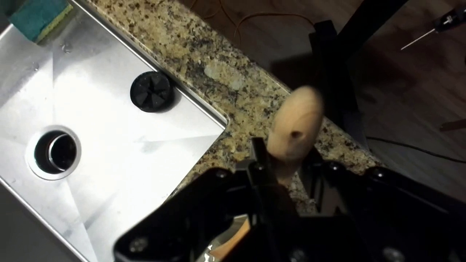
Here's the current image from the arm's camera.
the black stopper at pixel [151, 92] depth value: 52.8 centimeters
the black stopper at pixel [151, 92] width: 8.2 centimeters
